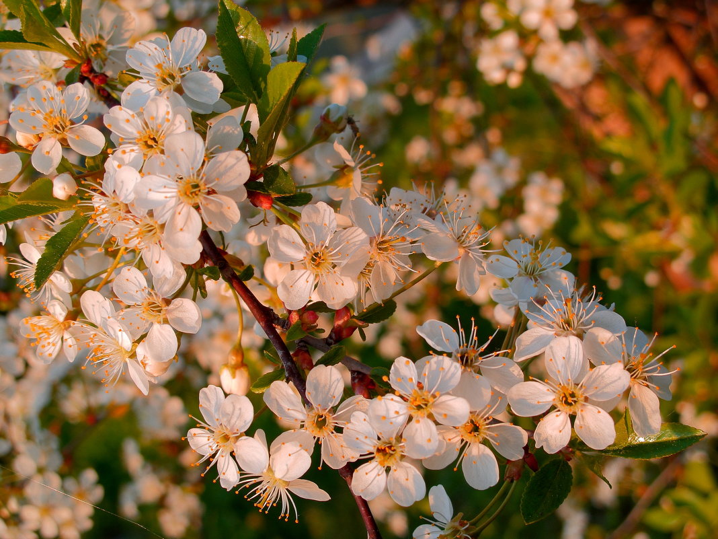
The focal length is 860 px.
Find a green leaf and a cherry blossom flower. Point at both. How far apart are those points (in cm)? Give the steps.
Green leaf: at (652, 443), depth ≈ 22.7 cm
Cherry blossom flower: at (193, 190), depth ≈ 21.8 cm
Gap in the image plane ≈ 13.6 cm
Depth gap = 22.7 - 21.8 = 0.9 cm
Total distance = sqrt(gap in the image plane^2 + depth gap^2) = sqrt(13.6^2 + 0.9^2) = 13.6 cm
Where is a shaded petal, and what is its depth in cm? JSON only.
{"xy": [405, 484], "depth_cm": 22.4}
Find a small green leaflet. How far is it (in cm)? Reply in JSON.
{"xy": [59, 247], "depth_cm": 22.9}
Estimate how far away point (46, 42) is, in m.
0.245
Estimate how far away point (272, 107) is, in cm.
22.4
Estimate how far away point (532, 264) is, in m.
0.261
